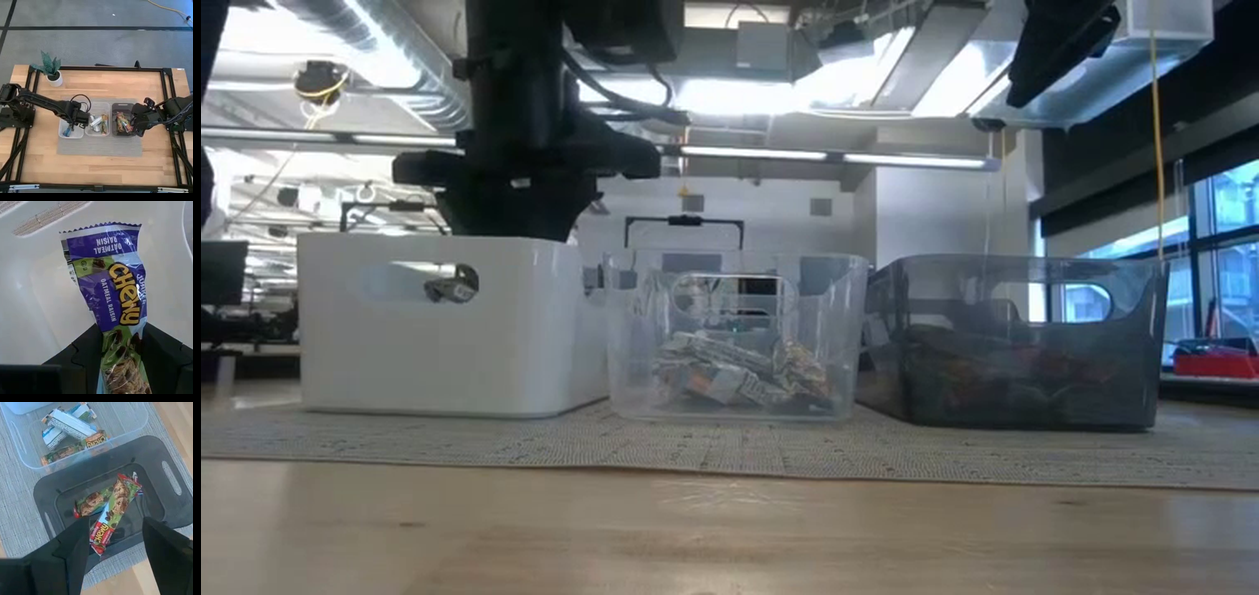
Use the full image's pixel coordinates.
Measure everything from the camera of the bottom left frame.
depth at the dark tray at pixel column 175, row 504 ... 27.0cm
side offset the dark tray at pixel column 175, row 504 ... right 10.8cm
